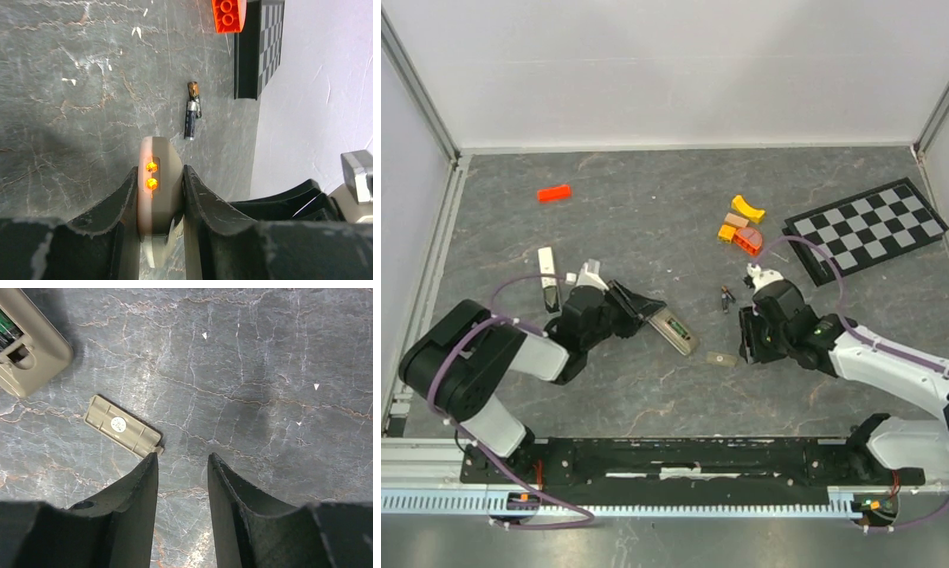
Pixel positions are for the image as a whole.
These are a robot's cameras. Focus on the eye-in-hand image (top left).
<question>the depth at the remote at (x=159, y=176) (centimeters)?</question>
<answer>Roughly 11.4 centimeters</answer>
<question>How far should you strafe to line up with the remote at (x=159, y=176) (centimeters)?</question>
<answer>0.1 centimeters to the left</answer>
